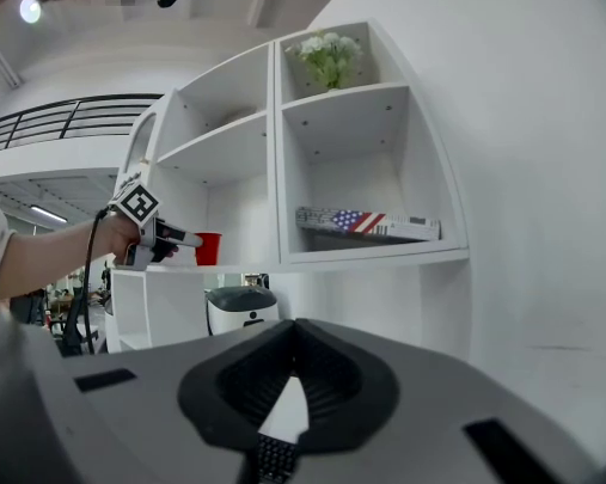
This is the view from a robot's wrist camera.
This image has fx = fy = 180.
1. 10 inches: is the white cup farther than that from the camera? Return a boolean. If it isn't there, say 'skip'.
skip
